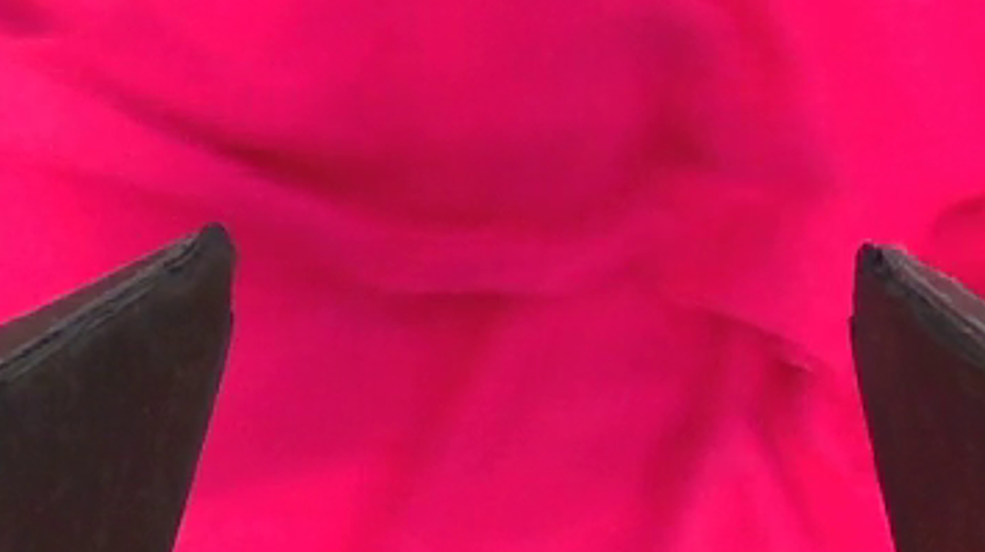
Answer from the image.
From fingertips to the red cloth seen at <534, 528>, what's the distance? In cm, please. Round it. 13 cm away.
